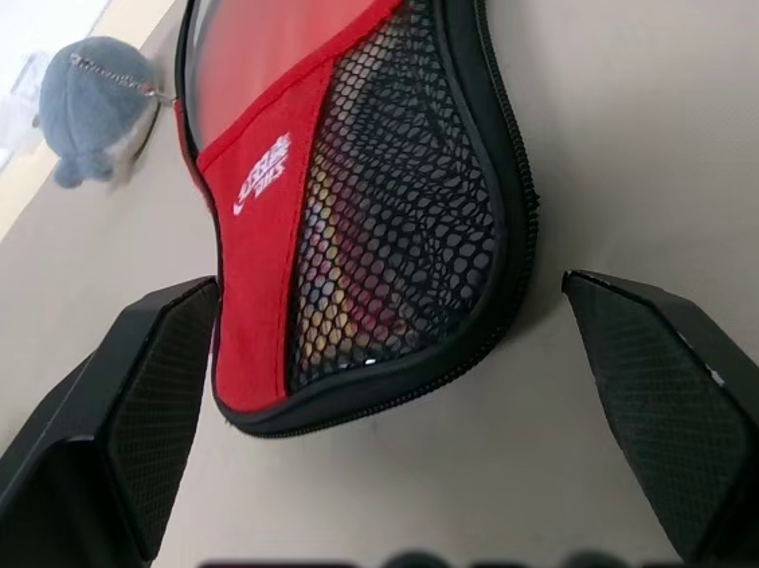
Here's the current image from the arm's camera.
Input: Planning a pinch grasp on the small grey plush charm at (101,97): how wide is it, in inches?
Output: 3 in
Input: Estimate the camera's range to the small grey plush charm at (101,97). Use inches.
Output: 13 in
